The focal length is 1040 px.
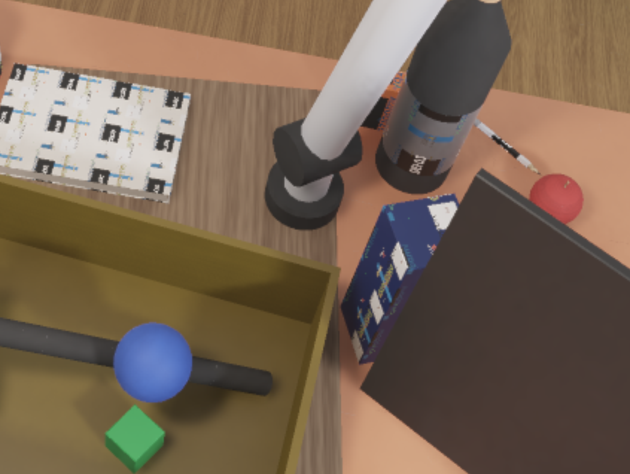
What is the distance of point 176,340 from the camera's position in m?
0.925

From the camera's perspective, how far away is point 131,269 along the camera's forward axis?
3.571ft

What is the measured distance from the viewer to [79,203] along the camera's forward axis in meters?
0.997

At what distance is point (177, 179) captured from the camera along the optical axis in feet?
3.841

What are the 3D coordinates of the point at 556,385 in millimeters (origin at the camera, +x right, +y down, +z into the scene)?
(173, 106, 771)

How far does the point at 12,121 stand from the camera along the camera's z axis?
115.0cm

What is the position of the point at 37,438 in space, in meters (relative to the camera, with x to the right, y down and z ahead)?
(-0.267, 0.194, 0.997)

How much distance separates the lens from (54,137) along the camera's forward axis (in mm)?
1149

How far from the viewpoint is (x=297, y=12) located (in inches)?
89.64

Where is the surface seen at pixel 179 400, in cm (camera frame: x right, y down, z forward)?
(-13.6, 16.2, 104.0)

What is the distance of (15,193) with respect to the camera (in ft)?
3.300

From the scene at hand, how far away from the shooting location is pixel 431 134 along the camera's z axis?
1.114 meters

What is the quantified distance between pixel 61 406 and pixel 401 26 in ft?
1.636
